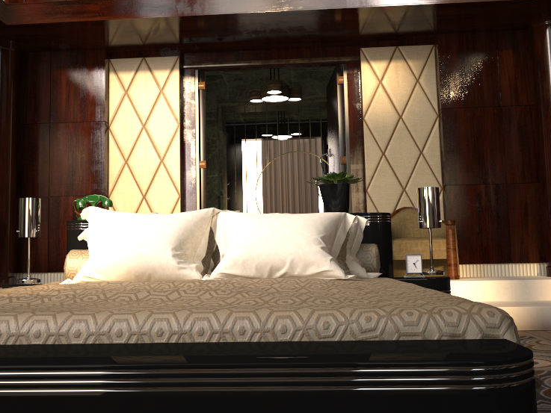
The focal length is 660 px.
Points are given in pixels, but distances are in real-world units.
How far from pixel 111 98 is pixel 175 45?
0.70 m

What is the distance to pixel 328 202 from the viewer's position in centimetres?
317

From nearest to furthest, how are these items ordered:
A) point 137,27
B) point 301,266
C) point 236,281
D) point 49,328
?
1. point 49,328
2. point 236,281
3. point 301,266
4. point 137,27

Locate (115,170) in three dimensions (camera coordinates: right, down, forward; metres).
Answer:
(-1.32, -0.29, 5.40)

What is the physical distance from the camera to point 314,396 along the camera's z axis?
0.92 meters

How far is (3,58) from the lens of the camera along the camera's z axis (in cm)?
505

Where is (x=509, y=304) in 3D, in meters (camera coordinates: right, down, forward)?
(1.45, 0.61, 4.22)

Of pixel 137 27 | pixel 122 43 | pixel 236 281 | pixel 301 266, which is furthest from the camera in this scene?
pixel 122 43

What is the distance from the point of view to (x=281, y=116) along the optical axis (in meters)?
7.32

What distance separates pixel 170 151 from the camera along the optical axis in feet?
17.7

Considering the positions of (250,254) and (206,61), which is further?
(206,61)

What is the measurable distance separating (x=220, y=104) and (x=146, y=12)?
247 cm

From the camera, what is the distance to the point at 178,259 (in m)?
2.36

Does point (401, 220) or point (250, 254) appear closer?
point (250, 254)

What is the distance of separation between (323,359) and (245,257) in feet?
4.52

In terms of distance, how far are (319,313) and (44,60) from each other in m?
4.86

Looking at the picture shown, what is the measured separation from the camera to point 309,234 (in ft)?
7.72

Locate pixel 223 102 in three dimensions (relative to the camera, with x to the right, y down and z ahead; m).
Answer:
(-0.56, -1.13, 7.14)

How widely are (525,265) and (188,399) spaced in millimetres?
4691

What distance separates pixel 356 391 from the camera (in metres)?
0.92

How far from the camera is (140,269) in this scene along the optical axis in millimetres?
2351

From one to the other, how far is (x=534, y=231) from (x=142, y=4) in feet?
11.2

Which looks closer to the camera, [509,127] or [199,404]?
[199,404]
